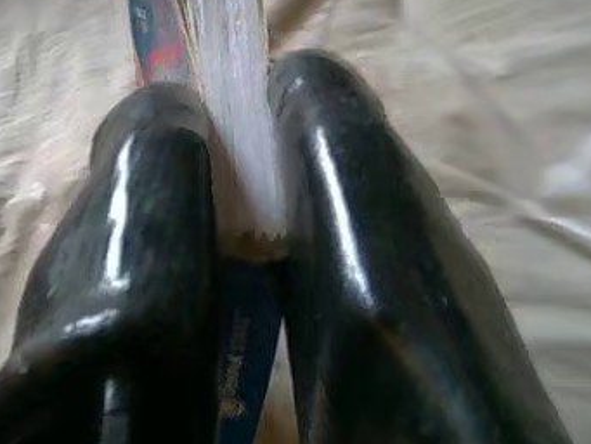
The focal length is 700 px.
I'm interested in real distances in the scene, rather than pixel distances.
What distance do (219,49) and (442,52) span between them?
33.4cm

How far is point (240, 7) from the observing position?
0.095 m

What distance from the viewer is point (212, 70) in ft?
0.295

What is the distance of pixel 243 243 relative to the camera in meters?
0.078

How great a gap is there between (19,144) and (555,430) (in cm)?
44.8

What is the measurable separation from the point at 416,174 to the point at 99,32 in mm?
486

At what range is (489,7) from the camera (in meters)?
0.413

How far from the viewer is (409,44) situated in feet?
1.361

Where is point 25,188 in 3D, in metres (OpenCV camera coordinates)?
(-0.176, -0.021, 0.431)

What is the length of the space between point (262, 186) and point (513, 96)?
317mm

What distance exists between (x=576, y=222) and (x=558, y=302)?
0.040 m

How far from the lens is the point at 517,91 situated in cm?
37.0

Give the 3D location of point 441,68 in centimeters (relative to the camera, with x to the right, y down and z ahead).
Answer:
(8.1, -8.7, 39.6)

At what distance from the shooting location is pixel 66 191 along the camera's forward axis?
16.51 inches

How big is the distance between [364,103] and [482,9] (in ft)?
1.213

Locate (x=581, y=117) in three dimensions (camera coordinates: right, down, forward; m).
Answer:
(0.137, -0.051, 0.350)

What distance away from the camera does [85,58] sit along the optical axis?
1.619 feet

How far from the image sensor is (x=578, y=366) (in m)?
0.293
